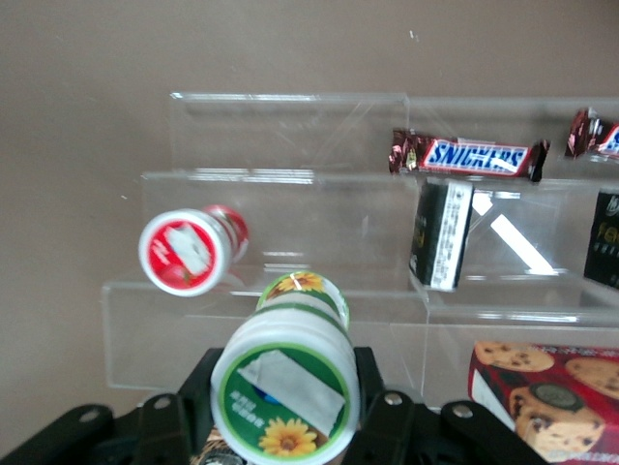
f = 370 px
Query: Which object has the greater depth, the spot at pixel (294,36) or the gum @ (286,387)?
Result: That's the spot at pixel (294,36).
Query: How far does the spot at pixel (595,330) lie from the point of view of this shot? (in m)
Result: 0.252 m from the camera.
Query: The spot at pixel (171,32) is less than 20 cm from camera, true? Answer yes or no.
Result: no
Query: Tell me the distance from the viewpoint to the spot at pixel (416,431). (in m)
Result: 0.096 m.
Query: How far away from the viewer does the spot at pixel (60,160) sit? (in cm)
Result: Roughly 40.3 cm.
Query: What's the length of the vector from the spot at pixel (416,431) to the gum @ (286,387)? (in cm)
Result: Looks like 4.7 cm.
